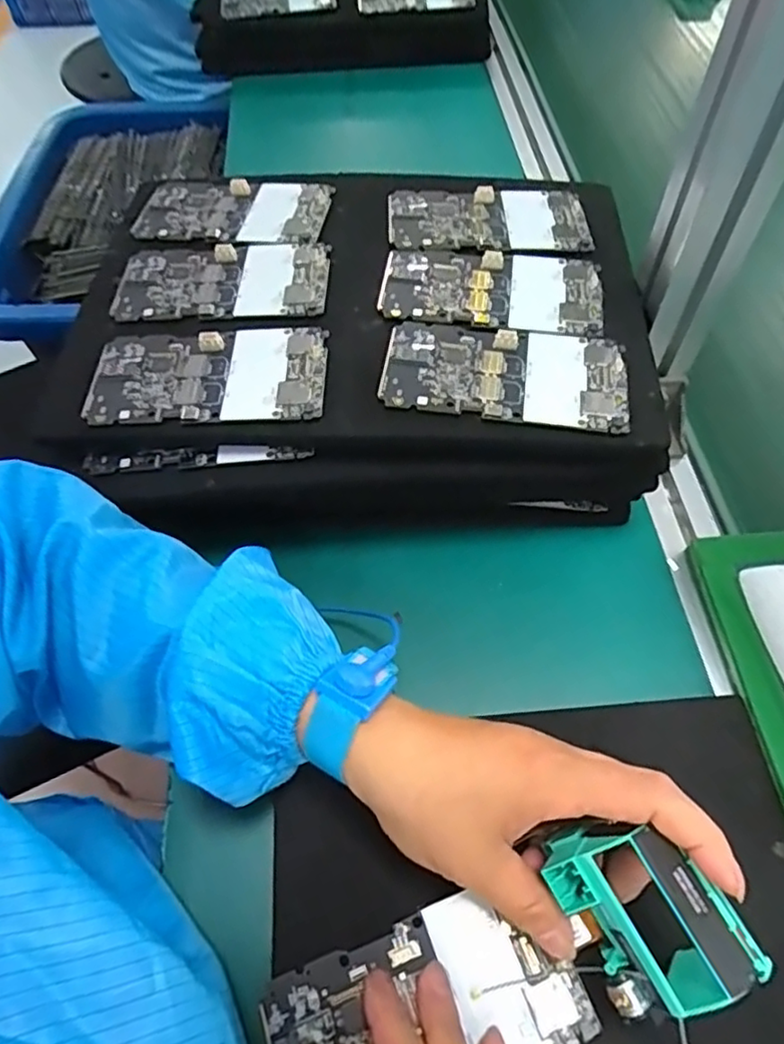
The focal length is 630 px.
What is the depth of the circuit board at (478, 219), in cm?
41.8
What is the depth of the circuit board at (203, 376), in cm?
35.2
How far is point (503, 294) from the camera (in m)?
0.377
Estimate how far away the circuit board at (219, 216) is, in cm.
43.2
